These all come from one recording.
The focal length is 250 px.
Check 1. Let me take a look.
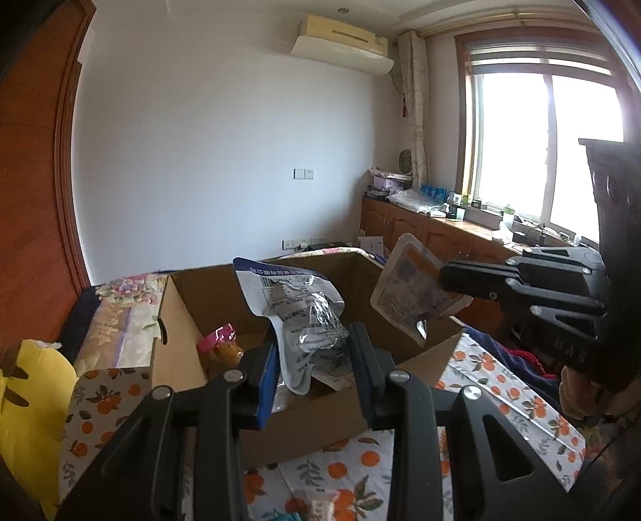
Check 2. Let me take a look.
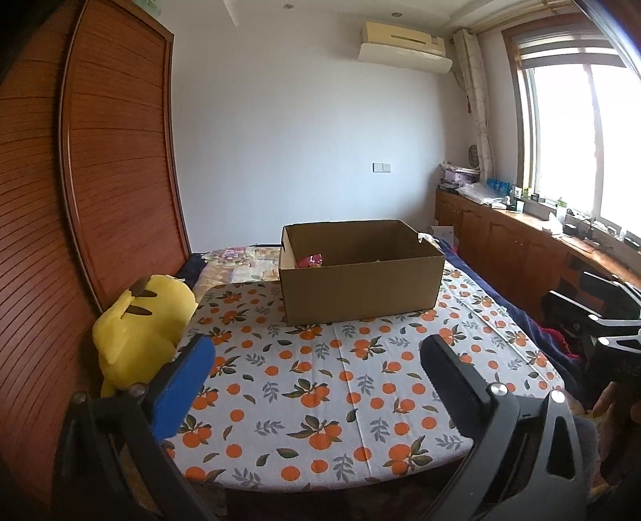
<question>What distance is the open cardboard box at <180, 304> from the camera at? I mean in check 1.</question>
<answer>About 293 millimetres.</answer>
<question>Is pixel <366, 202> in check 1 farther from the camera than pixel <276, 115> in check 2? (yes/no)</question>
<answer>Yes.</answer>
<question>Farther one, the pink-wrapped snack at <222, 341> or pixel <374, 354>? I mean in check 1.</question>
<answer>The pink-wrapped snack at <222, 341>.</answer>
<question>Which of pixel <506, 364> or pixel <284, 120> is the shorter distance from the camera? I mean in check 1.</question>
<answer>Pixel <506, 364>.</answer>
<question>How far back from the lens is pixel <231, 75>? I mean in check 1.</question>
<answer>About 1320 millimetres.</answer>
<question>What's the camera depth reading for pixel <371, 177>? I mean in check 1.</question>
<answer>About 2112 millimetres.</answer>
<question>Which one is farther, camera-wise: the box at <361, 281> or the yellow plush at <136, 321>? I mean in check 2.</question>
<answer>The yellow plush.</answer>
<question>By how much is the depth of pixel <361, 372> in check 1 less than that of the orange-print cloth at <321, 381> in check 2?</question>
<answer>245 millimetres.</answer>
